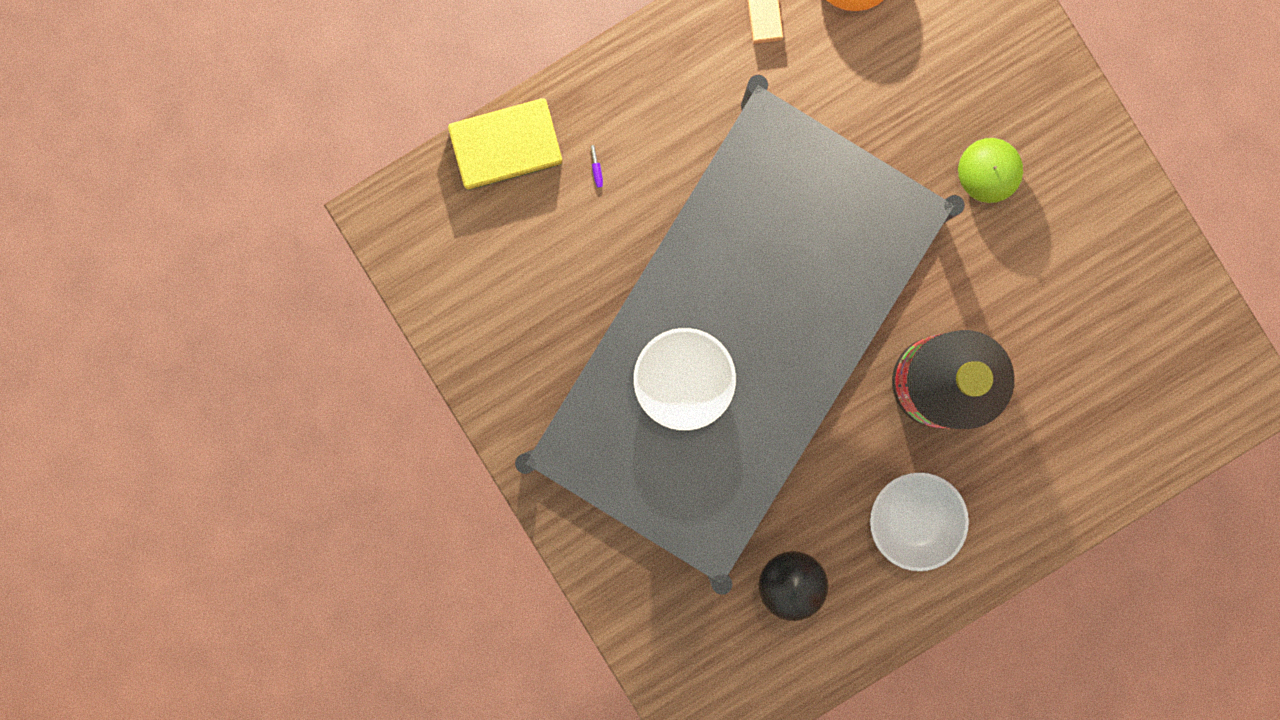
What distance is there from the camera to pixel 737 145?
2.564 m

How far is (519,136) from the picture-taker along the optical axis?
2709 mm

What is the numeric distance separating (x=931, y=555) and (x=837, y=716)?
32.50 inches

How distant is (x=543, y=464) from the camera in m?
2.559

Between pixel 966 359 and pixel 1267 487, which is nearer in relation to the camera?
pixel 966 359

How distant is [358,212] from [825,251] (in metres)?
0.477

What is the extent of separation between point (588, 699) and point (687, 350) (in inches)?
41.30

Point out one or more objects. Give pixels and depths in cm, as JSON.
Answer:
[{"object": "sponge", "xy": [505, 144], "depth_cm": 270.9}, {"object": "bottle", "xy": [954, 380], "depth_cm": 244.9}]

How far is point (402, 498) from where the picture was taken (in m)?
3.511

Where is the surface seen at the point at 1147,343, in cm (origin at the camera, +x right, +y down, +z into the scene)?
(49.0, -1.6, 273.9)

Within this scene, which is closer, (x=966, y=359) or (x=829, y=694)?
(x=966, y=359)

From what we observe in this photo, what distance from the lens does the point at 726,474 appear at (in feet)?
8.396

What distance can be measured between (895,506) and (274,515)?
3.439ft

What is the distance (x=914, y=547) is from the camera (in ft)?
8.958

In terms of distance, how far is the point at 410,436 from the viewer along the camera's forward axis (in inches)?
138.29

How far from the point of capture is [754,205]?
256.3 centimetres

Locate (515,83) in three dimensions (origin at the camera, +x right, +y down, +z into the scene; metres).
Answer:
(-0.155, -0.343, 3.520)

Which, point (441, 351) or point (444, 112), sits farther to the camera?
point (444, 112)
